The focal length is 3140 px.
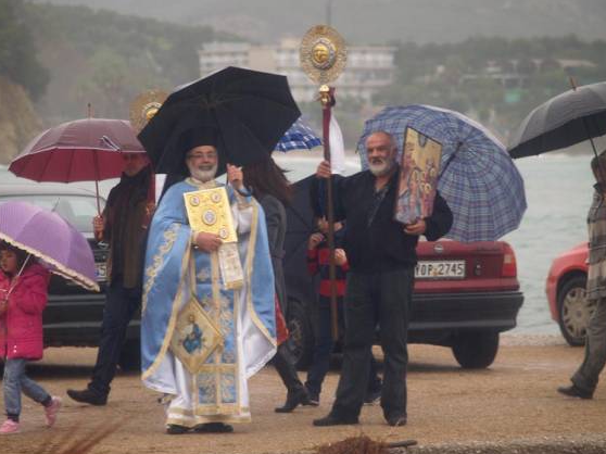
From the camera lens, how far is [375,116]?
18.2m

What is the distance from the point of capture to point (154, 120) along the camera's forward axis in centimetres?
1694

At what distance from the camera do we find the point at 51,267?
654 inches

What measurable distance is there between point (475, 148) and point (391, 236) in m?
1.36

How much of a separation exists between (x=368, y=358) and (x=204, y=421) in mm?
1212

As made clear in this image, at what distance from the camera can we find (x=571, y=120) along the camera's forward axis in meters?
19.3

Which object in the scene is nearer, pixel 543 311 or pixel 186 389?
pixel 186 389

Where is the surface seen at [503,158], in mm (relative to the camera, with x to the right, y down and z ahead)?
(1149, -396, 18001)

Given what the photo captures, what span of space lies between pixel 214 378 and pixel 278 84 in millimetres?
1893

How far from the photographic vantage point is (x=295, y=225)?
22.7m

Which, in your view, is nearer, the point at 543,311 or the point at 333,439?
the point at 333,439

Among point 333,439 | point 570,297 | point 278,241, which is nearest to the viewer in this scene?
point 333,439

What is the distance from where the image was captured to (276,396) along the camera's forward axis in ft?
68.3

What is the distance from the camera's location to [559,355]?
28520mm

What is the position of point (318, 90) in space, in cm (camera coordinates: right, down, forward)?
(9, -76, 1747)

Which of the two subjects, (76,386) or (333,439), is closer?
(333,439)

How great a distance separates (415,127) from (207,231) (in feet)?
5.84

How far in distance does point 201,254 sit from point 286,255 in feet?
21.5

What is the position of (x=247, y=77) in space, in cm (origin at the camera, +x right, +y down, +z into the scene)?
(-31, -83, 1734)

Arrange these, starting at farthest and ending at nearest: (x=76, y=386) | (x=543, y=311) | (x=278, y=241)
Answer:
(x=543, y=311) → (x=76, y=386) → (x=278, y=241)

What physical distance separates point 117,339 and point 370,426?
2.68 meters

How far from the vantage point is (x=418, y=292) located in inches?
946

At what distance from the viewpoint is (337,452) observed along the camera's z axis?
14251 millimetres
